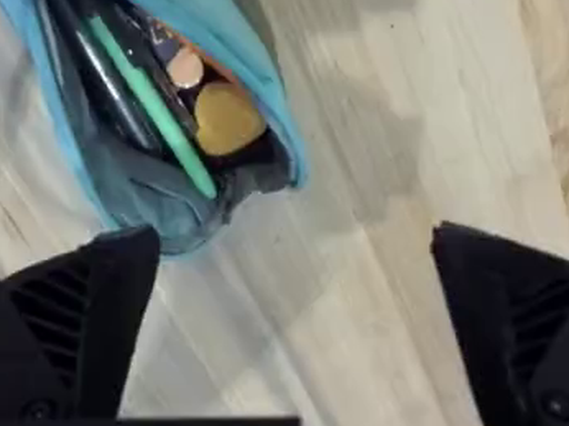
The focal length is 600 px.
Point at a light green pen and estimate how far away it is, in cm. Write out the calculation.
Position in the image: (137, 78)
Edge pixels: (94, 14), (215, 197)
Size in the image = √((215 - 94)² + (197 - 14)²) = 219 px
Real size ≈ 11.2 cm
Depth = focal length · real size / size in the image = 600 · 11.2 / 219 = 30.7 cm
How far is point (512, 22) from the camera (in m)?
0.36
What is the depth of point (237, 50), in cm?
26.5
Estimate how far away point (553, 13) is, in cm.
36.6
